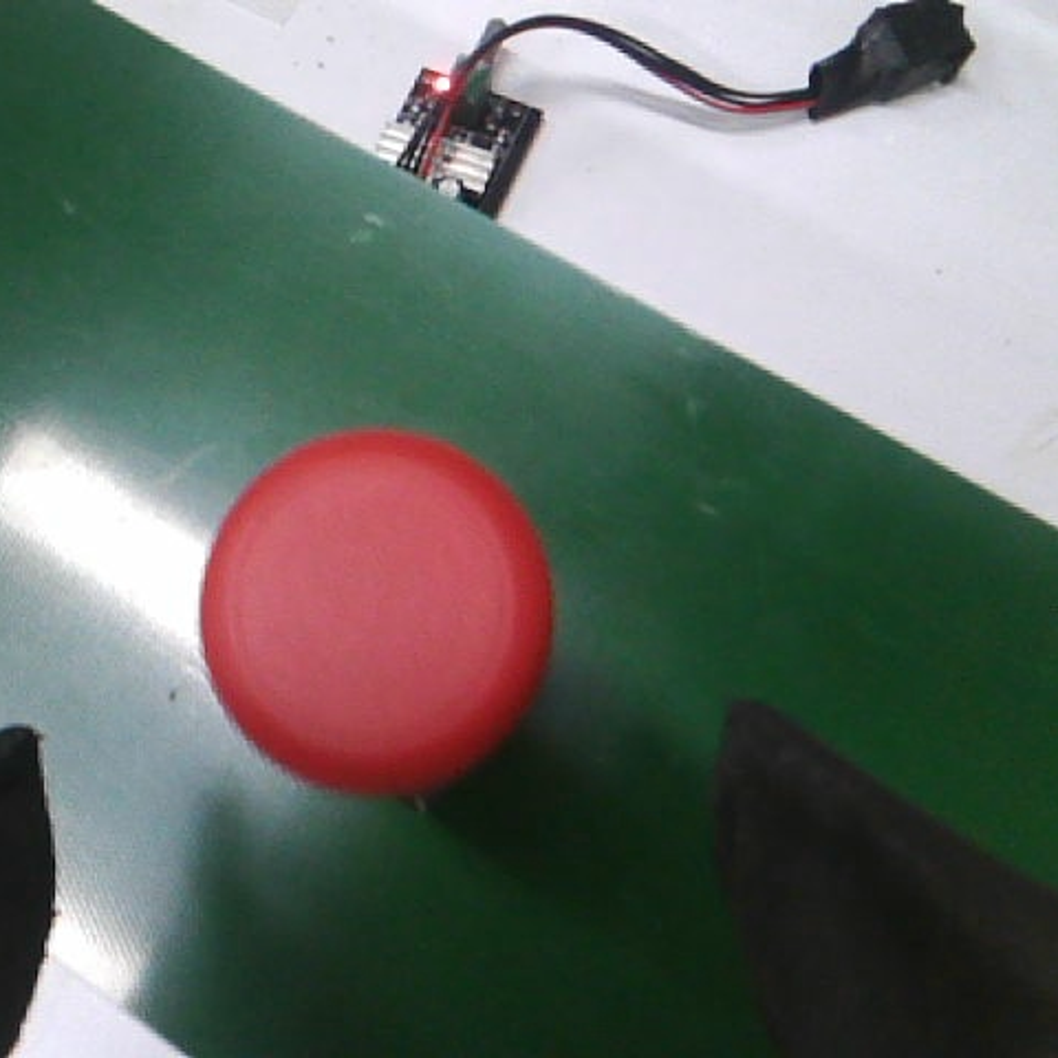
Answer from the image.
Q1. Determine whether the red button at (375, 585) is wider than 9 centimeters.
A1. No.

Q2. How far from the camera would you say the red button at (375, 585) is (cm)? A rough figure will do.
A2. 11 centimeters.

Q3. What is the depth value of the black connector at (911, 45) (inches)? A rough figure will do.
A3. 11 inches.

